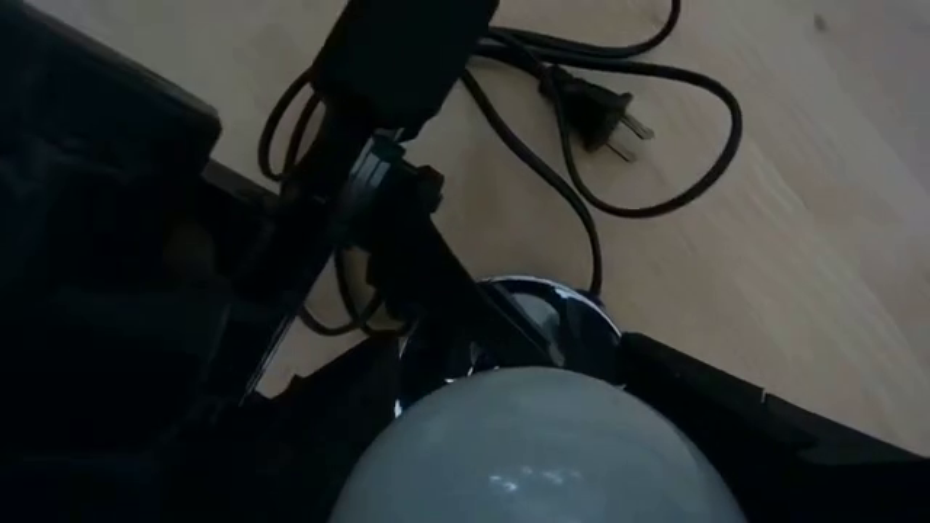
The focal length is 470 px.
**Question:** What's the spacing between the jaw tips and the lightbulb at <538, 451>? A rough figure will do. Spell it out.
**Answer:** Five centimetres

